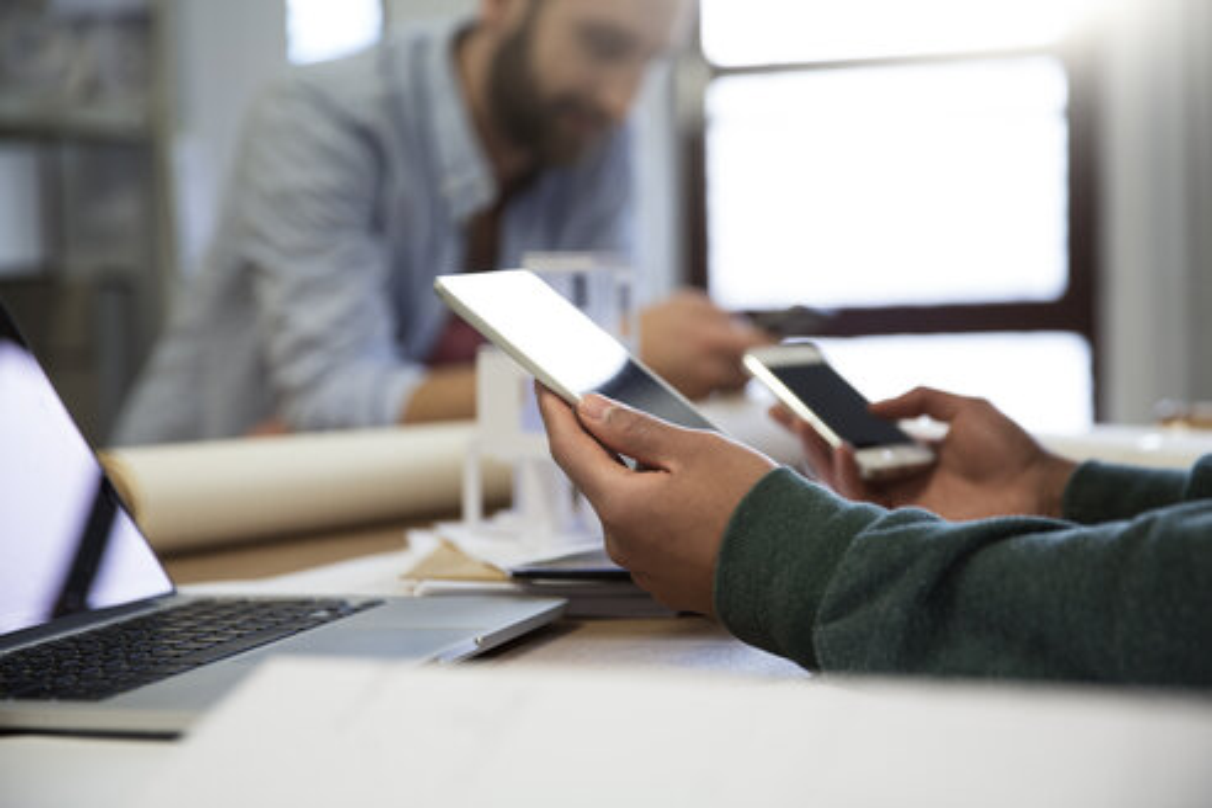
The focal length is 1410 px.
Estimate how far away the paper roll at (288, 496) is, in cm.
113.7
